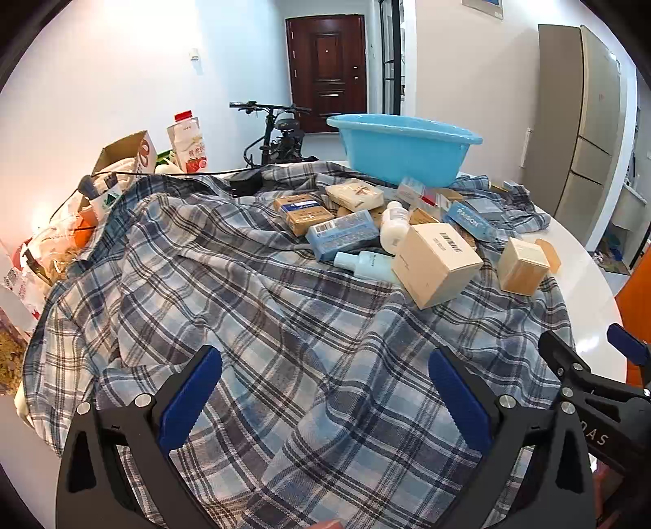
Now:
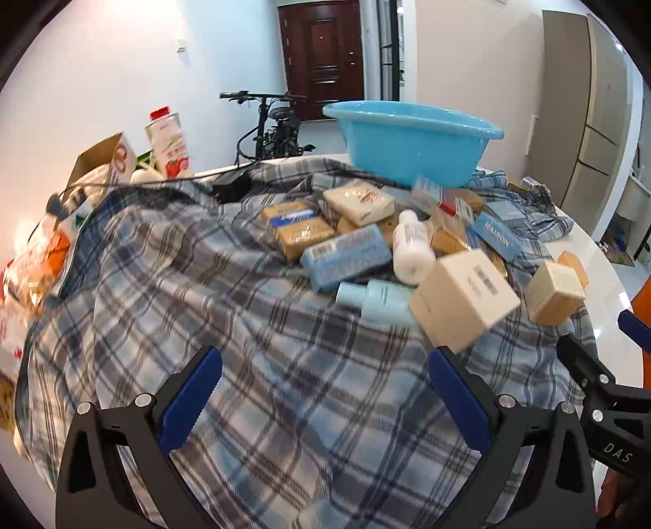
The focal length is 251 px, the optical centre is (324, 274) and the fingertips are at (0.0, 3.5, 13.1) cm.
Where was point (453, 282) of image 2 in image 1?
[423, 241]
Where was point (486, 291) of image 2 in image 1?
[449, 247]
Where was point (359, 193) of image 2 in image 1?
[354, 187]
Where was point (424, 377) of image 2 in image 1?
[403, 312]
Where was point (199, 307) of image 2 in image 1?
[220, 269]
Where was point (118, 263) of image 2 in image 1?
[147, 237]
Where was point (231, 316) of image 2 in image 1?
[248, 275]
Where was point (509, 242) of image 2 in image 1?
[478, 222]
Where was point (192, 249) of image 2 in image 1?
[215, 227]
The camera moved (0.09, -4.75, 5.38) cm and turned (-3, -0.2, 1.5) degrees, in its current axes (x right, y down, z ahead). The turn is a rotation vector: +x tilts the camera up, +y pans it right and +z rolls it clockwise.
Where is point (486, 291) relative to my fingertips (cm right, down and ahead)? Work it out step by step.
Match in image 1: (449, 247)
Lens distortion: too large to triangulate
Depth ≈ 14.5 cm
Right of the camera ≈ 11.0 cm
Down from the camera ≈ 1.1 cm
From the fingertips = (right, down, depth) − fingertips = (11.0, 1.1, 14.5) − (0.0, 3.5, 13.1) = (11.0, -2.4, 1.4) cm
Is that point where the fingertips would close? no
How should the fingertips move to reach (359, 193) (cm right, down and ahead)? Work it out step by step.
Match in image 1: (354, 187)
Lens distortion: small
Corrected for the turn = (354, 187) rotated by (3, 0.2, -1.5) degrees = (353, 171)
Shift in y = 171 − 193 = -22 px
Pixels from centre = 171 − 274 = -103 px
Depth = (focal length × move down − pixels from centre × move ahead) / shift = (251 × (-4.75) − (-103) × 5.38) / (-22) = (-1192.25 − (-554.14)) / (-22) = -638.11 / (-22) = 29.0 cm
Right of the camera ≈ 4.1 cm
Down from the camera ≈ -9.9 cm
From the fingertips = (right, down, depth) − fingertips = (4.1, -9.9, 29.0) − (0.0, 3.5, 13.1) = (4.1, -13.4, 15.9) cm
Is that point where the fingertips would close? no
